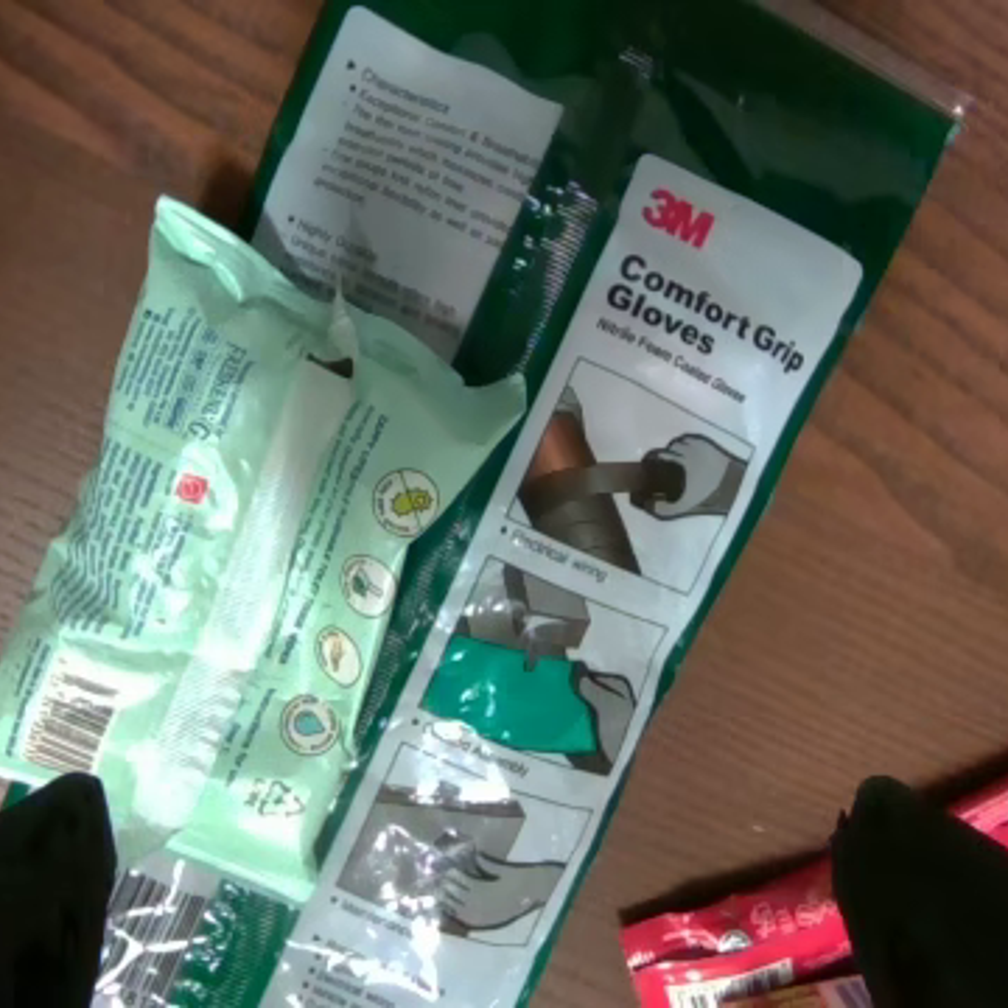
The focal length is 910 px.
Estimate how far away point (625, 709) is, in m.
0.215
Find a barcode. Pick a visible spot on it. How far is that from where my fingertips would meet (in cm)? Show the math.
Where the fingertips would meet: pixel (460, 827), depth ≈ 9.5 cm
Barcode: pixel (65, 732), depth ≈ 18.4 cm
Ahead = object depth - fingertip depth = 18.4 - 9.5 = 8.9 cm
Right of the fingertips ≈ -8.1 cm
Down from the fingertips ≈ 1.2 cm
Distance = sqrt(ahead^2 + right^2 + down^2) = sqrt(8.9^2 + (-8.1)^2 + 1.2^2) = 12.1 cm
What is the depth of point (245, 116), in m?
0.199
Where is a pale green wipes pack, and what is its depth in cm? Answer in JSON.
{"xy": [278, 471], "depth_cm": 17.4}
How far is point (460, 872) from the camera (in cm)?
21.2
